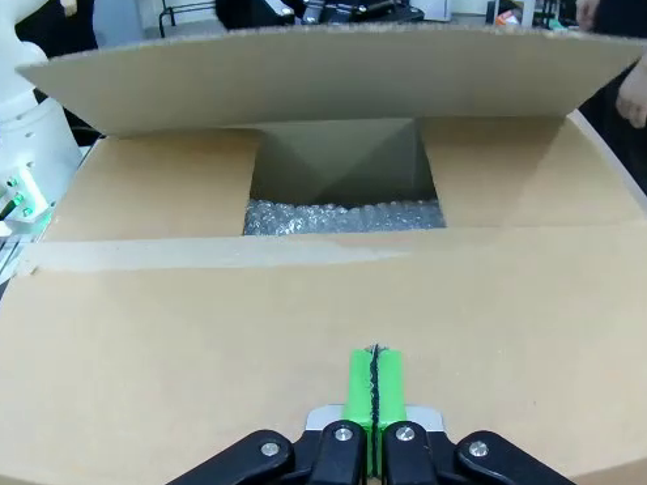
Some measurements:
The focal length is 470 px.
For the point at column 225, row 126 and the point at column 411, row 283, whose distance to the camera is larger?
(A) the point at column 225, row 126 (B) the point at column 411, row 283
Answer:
(A)
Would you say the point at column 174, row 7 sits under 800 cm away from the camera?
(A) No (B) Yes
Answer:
(B)
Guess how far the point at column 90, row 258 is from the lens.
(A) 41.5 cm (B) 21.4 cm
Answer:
(B)
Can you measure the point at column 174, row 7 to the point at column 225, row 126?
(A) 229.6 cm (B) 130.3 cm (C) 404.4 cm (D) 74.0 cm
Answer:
(C)
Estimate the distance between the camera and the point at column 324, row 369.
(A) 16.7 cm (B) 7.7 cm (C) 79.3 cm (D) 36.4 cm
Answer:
(A)
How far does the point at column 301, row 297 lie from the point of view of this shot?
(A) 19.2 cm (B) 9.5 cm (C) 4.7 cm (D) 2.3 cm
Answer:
(A)
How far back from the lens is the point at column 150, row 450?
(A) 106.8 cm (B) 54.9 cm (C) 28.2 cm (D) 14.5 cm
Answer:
(D)
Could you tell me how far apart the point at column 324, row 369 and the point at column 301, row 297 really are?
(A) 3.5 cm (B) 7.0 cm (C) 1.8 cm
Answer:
(A)
